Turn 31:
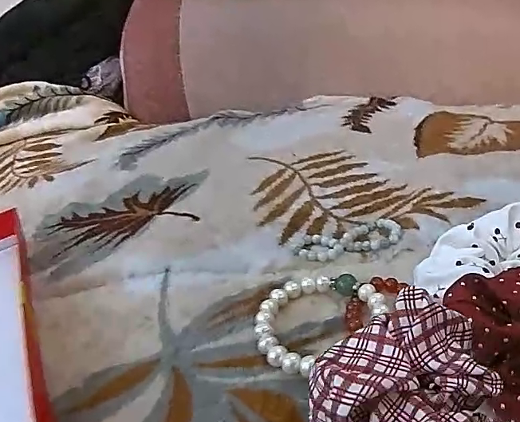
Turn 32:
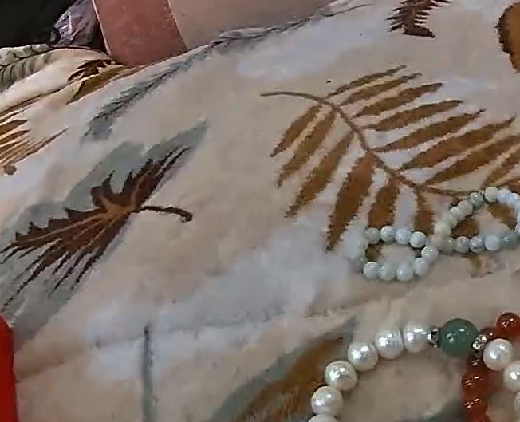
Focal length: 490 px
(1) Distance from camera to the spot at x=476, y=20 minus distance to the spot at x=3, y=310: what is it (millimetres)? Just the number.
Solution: 79
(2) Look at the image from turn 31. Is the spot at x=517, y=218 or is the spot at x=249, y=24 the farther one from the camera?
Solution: spot at x=249, y=24
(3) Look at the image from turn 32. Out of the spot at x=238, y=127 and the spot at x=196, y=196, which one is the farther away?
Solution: spot at x=238, y=127
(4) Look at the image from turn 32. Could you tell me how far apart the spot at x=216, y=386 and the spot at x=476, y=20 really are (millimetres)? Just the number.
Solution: 293
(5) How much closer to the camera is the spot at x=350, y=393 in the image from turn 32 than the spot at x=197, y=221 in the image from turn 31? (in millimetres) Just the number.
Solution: 207
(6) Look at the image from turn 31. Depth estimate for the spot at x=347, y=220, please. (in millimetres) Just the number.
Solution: 323
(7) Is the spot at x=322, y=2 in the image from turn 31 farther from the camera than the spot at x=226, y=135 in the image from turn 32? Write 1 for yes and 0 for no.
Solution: 1
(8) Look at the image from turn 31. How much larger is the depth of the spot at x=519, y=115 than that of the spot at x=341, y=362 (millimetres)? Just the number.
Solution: 383
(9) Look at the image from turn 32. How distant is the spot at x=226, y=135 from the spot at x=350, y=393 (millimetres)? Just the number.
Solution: 167
